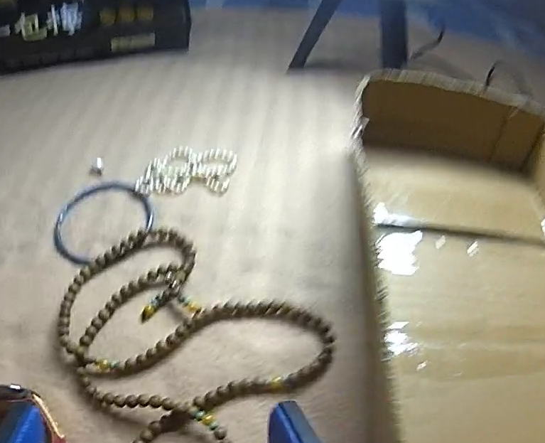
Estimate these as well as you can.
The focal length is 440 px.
How distant is the red-strapped watch at (x=1, y=395) from the dark printed box at (x=79, y=3)? I'd say 15.2 inches.
How distant is the spot at (x=311, y=76) from the spot at (x=49, y=289)? I'd say 11.9 inches.
How distant is the spot at (x=452, y=291) from the spot at (x=365, y=60)? I'd say 10.7 inches.
How distant is the spot at (x=331, y=173) from the spot at (x=527, y=222)? I'd say 6.2 inches.
Camera-to-dark printed box at (x=79, y=3) range? Around 15.2 inches.
The spot at (x=331, y=173) and the red-strapped watch at (x=1, y=395): which one is nearer to the camera? Should be the red-strapped watch at (x=1, y=395).
How far does the camera sit from the spot at (x=527, y=222)? Maybe 11.6 inches.
